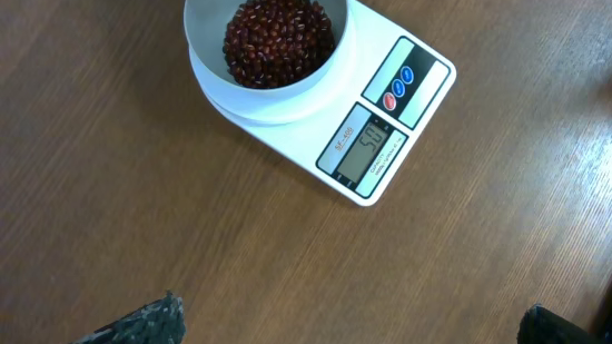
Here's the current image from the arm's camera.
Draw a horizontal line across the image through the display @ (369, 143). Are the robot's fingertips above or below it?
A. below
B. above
A
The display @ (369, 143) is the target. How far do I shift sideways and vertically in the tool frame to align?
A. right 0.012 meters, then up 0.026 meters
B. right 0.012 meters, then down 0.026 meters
B
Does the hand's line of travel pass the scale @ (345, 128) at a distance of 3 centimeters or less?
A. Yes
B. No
A
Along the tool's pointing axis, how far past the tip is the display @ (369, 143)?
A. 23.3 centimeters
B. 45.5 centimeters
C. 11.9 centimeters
A
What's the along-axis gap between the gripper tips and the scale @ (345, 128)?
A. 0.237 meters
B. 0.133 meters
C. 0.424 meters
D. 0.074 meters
A
